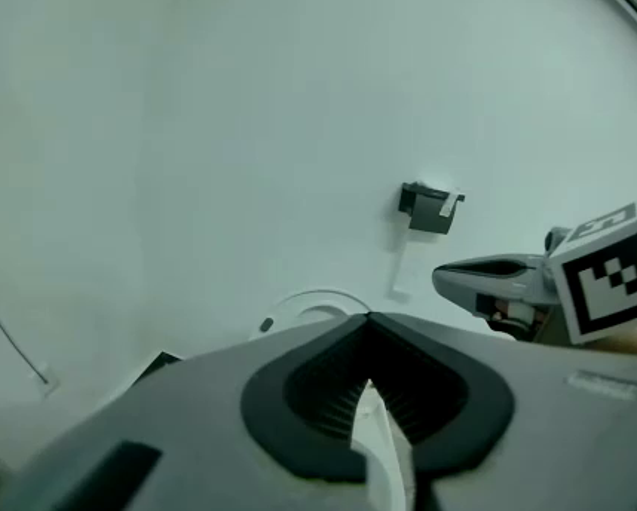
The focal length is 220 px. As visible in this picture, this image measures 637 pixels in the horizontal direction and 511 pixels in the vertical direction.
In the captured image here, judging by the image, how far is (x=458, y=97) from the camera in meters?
0.501

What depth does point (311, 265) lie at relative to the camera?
30.73 inches

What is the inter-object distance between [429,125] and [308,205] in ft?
1.525

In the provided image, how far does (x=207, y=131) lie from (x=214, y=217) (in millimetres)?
294

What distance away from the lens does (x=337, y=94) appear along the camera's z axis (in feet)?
1.829

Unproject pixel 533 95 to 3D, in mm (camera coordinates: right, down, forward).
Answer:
(752, -536, 436)

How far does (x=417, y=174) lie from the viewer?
24.32 inches

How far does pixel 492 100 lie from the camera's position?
480 mm

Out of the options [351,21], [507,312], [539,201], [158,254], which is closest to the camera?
[507,312]

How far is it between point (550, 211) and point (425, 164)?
0.581 metres

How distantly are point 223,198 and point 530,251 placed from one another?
1.173 meters

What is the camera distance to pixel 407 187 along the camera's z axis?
58.3 cm

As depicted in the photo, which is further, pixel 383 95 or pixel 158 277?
pixel 158 277

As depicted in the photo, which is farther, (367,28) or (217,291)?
(217,291)

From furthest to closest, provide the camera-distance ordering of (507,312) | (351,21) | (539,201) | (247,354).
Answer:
(539,201) → (351,21) → (507,312) → (247,354)

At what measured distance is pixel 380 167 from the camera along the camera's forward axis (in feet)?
2.053

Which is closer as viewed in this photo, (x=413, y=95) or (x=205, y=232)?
(x=413, y=95)

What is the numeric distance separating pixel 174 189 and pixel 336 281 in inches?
26.47

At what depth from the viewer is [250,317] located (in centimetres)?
90.0

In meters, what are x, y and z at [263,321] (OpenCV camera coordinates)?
(-0.129, 0.155, 0.533)

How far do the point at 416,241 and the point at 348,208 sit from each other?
240 mm

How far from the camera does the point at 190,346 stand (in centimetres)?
103.5

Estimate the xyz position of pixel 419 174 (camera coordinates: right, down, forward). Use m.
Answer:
(0.313, -0.247, 0.617)
